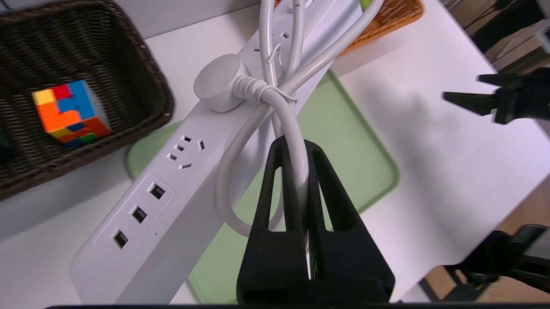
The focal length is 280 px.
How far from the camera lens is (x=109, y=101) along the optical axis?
0.413m

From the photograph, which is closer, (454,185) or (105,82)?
(105,82)

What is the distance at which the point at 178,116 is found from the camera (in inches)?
17.40

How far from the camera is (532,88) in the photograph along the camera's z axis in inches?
14.92

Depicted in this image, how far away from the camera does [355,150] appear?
492 mm

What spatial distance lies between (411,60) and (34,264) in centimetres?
73.5

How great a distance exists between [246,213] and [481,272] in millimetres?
417

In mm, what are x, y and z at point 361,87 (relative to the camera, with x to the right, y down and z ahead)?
(171, -136, 544)

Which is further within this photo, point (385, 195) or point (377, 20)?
point (377, 20)

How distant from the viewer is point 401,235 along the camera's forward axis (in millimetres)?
461

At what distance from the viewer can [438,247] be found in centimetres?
46.9

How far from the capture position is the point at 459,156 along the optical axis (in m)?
0.541

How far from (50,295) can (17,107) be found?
0.846ft

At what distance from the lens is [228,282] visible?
1.247ft

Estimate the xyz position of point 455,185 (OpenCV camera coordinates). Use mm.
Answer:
(340, 54, 517)

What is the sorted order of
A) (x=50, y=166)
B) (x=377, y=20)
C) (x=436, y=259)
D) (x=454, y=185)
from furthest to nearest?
(x=377, y=20), (x=454, y=185), (x=436, y=259), (x=50, y=166)

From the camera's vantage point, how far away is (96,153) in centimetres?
30.7

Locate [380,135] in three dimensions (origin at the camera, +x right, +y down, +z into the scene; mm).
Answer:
(198, -39, 517)

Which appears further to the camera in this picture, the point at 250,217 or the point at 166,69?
the point at 166,69

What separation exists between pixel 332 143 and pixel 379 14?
1.037ft

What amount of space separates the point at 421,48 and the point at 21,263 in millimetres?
794

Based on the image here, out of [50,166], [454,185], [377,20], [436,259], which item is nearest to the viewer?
[50,166]

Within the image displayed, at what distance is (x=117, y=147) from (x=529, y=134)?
2.605 feet
